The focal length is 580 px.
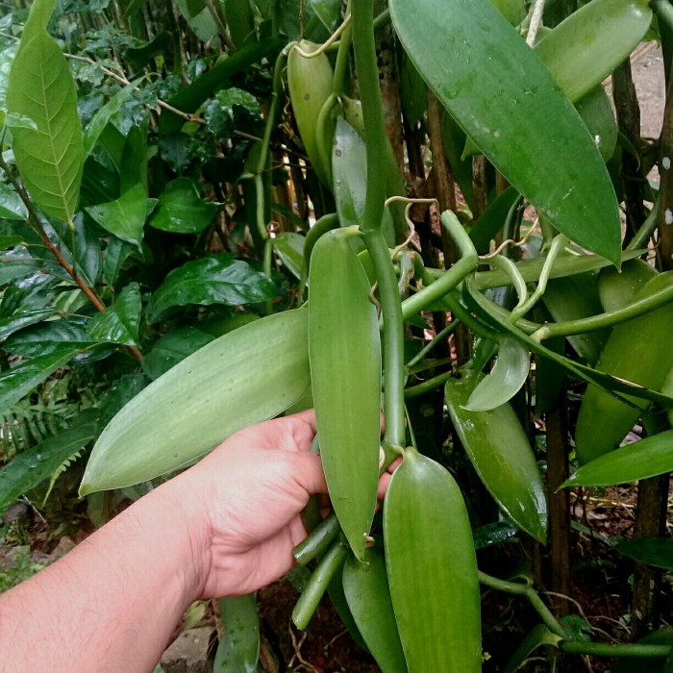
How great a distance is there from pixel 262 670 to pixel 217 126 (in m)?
0.70

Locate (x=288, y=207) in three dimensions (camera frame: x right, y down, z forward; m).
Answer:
(-0.09, -0.25, 1.12)

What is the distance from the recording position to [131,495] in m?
0.79

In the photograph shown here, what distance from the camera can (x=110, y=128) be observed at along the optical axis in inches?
28.1

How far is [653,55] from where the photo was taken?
2.46 meters

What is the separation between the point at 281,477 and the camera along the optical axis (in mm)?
438

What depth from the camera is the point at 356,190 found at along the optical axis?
0.55m

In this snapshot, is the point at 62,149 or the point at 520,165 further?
the point at 62,149

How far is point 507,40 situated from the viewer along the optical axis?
11.3 inches

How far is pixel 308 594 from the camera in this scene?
1.17ft

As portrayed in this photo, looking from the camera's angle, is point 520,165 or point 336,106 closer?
point 520,165

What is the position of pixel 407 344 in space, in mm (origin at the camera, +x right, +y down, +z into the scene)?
(76, 9, 628)

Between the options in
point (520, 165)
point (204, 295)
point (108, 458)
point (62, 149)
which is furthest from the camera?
point (204, 295)

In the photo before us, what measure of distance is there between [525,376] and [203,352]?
0.21m

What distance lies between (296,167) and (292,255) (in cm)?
28

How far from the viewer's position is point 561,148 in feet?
0.97

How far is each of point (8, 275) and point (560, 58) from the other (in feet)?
1.92

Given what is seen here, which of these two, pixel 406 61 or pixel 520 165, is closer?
pixel 520 165

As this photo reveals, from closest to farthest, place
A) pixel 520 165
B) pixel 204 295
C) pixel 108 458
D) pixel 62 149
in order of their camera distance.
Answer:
pixel 520 165, pixel 108 458, pixel 62 149, pixel 204 295

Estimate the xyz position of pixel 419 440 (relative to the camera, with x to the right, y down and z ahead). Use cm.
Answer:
(10, 13, 71)

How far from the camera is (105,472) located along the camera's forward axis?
0.34 metres

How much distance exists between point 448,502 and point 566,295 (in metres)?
0.26

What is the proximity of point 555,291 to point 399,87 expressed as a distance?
315mm
